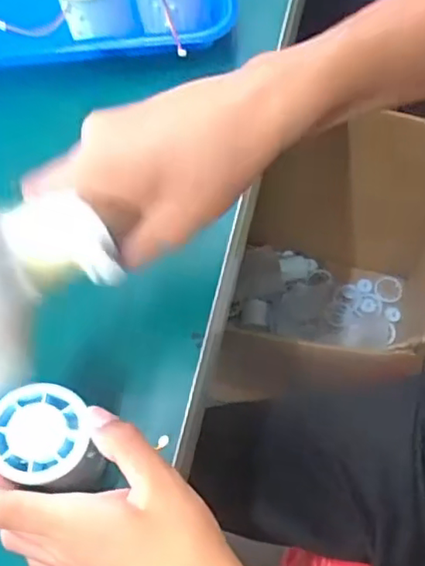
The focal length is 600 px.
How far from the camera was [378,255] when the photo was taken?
1.180 m

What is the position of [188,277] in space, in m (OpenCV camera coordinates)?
(-0.016, -0.001, 0.439)

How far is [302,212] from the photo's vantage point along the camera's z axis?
3.803 ft

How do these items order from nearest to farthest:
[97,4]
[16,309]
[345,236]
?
[16,309] → [97,4] → [345,236]

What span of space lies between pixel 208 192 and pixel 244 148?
0.029m

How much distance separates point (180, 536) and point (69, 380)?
190 millimetres

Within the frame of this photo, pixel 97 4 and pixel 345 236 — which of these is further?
pixel 345 236

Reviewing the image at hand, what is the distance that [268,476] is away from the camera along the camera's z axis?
57.5 centimetres

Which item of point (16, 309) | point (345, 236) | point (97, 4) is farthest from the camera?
point (345, 236)

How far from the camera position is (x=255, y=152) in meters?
0.322

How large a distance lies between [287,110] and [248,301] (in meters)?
0.875

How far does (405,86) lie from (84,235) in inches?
7.46

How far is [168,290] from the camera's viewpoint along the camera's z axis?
443 mm

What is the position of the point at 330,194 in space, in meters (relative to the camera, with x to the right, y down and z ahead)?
(0.212, -0.149, 1.100)

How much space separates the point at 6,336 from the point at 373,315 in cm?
96.5

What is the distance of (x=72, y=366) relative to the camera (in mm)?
449

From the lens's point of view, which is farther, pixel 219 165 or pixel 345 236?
pixel 345 236

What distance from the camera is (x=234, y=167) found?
1.069 ft

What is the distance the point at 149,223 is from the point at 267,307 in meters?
0.849

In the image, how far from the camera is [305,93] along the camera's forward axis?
12.47 inches

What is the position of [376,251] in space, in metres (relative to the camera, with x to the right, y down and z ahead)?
(0.321, -0.055, 1.173)

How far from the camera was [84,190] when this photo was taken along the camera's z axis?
12.80 inches
